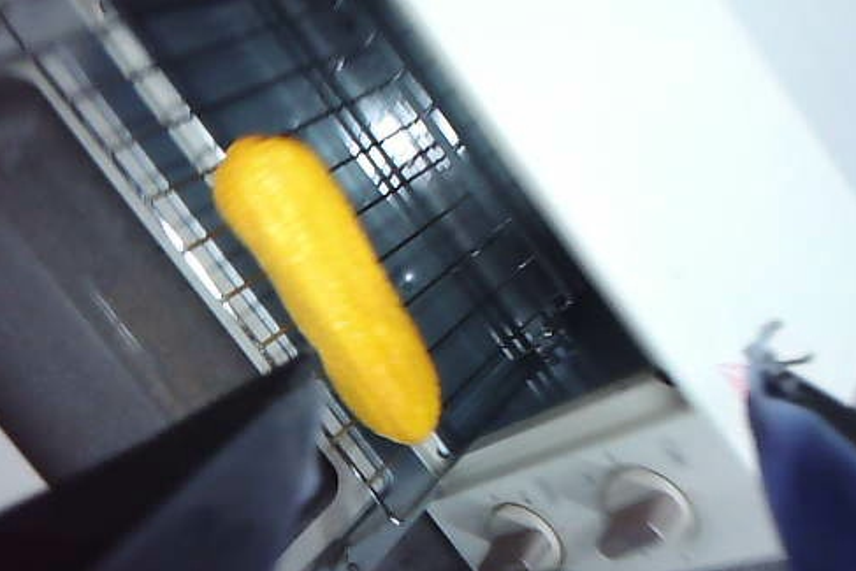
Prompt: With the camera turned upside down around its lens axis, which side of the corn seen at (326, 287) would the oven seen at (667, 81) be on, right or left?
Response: Left.

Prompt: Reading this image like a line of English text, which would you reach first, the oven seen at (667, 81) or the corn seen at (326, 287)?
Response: The corn.

